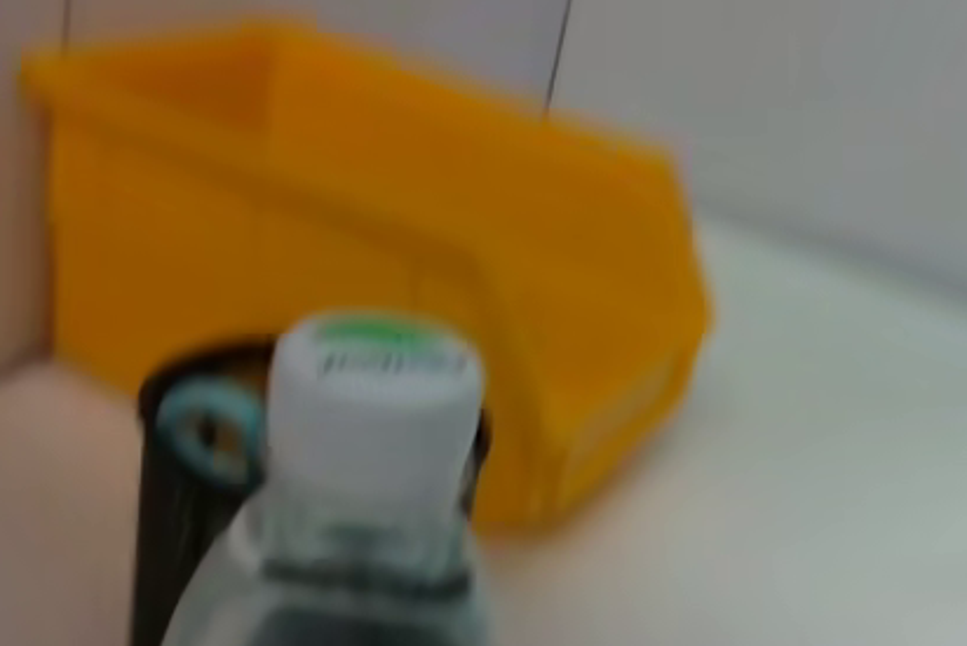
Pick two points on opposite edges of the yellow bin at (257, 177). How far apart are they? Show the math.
Actual span ≈ 24.2 cm
Edge pixels: (52, 156), (689, 380)
Span in the image = √((689 - 52)² + (380 - 156)²) = 675 px
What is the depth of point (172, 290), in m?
0.50
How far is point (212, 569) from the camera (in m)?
0.23
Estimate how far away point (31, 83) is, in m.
0.48
